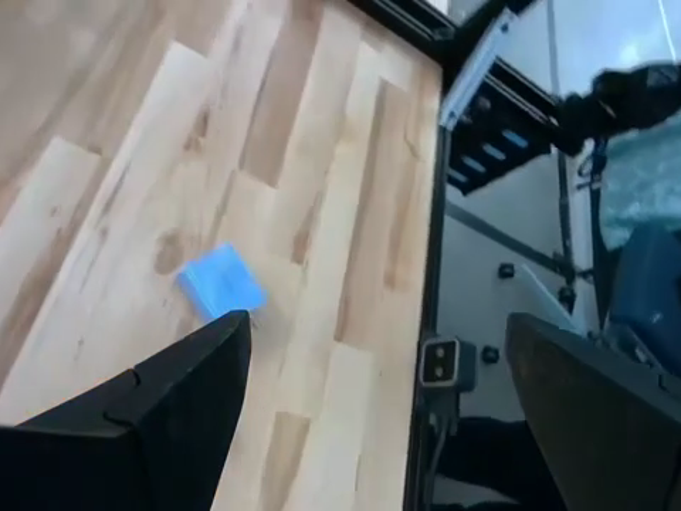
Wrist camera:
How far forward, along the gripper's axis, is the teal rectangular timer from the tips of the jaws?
22.1 cm

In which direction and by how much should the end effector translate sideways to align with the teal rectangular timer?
left: 10.0 cm

